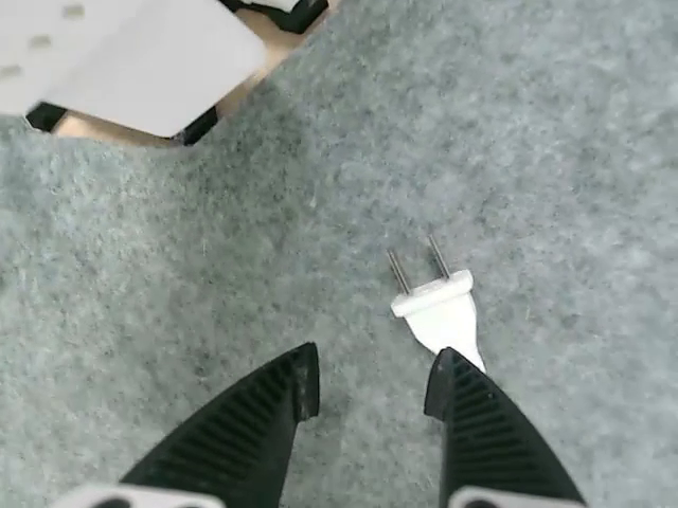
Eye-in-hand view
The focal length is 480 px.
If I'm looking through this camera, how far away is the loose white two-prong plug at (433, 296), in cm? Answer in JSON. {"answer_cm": 14.3}
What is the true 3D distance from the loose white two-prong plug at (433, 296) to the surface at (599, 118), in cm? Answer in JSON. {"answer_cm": 6.7}
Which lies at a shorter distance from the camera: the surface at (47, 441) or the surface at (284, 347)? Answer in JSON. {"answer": "surface at (284, 347)"}
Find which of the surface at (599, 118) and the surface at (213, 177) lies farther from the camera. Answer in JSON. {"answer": "surface at (213, 177)"}
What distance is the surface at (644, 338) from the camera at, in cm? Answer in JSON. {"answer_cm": 13.6}
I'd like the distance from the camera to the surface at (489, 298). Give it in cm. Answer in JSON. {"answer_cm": 14.5}
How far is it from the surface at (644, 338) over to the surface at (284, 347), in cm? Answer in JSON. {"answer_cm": 10.9}
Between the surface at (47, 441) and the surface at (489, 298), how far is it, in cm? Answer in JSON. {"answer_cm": 18.2}
